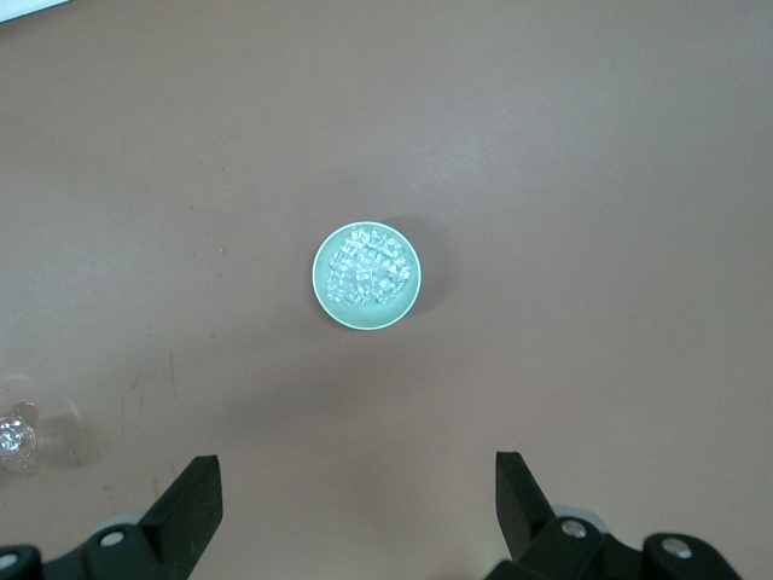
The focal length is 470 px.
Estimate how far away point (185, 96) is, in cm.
60.5
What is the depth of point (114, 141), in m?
0.62
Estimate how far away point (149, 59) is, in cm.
59.9
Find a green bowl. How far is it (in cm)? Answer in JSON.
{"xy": [377, 317], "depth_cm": 60.4}
